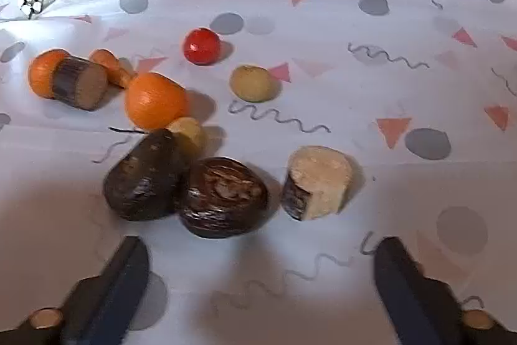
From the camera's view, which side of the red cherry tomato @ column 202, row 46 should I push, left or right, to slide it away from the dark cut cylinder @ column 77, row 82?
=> left
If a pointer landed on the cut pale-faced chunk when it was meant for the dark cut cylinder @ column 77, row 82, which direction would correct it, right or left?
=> left
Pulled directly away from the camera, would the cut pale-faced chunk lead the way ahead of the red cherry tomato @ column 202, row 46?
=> no
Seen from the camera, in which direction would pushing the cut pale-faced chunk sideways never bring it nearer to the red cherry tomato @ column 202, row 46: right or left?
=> right
